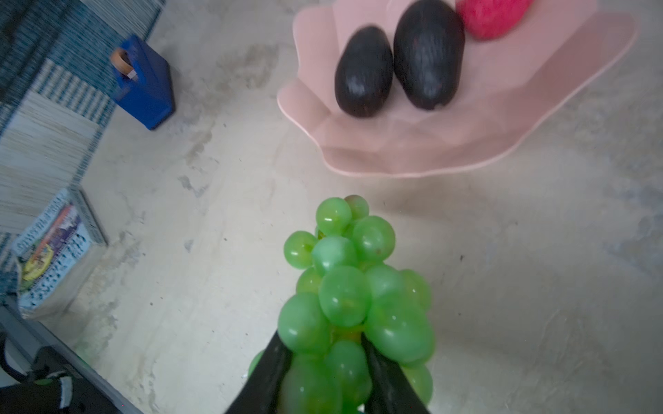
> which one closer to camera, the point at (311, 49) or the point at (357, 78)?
The point at (357, 78).
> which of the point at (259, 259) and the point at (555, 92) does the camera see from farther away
The point at (259, 259).
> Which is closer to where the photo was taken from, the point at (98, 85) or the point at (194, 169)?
The point at (194, 169).
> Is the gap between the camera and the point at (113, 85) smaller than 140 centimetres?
Yes.
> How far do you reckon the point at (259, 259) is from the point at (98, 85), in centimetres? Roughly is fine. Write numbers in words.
Sixty-four centimetres.
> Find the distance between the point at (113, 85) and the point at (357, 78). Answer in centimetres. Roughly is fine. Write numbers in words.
Sixty-nine centimetres.
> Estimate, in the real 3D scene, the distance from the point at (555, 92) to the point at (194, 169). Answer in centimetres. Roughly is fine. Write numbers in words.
Forty-one centimetres.
